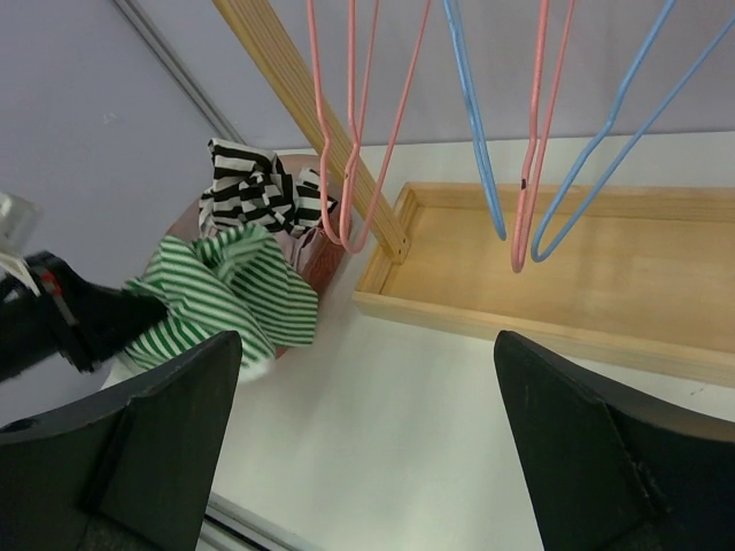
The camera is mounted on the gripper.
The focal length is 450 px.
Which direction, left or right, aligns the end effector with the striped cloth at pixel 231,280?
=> left
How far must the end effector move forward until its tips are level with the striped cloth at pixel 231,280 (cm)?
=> 22.0 cm
